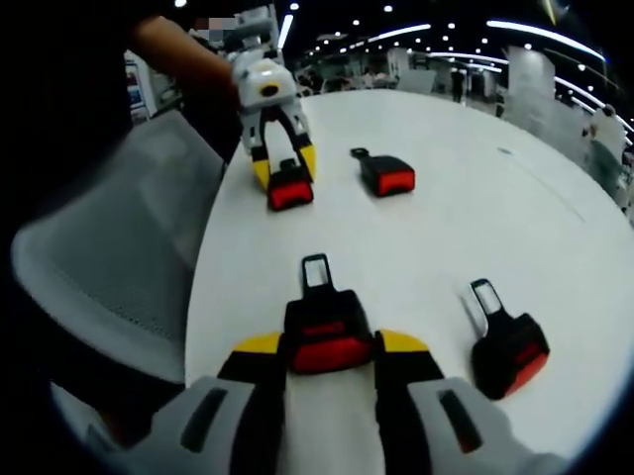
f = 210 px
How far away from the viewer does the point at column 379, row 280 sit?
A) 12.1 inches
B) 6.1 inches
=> B) 6.1 inches
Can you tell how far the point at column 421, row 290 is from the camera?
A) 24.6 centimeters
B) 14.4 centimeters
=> B) 14.4 centimeters
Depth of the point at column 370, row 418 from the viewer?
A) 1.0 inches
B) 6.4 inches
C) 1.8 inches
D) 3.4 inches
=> D) 3.4 inches
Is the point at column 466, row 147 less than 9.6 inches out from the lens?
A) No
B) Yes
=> A) No
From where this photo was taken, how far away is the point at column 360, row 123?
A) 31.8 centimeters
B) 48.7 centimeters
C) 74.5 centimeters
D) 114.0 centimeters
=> B) 48.7 centimeters
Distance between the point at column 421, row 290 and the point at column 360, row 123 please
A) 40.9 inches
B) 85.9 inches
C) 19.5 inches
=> C) 19.5 inches
